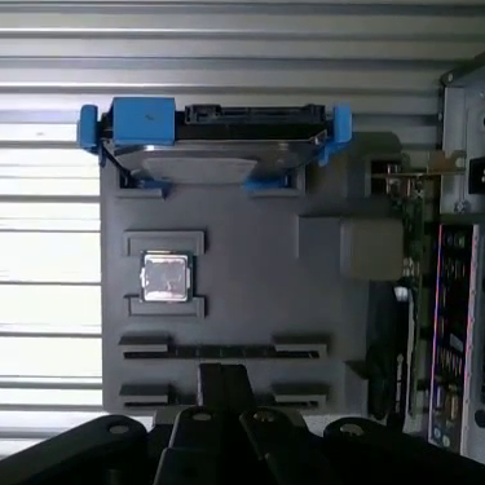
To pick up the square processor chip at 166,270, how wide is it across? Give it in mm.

Roughly 35 millimeters.

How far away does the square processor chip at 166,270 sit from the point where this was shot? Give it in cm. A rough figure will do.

Estimated at 36 centimeters.

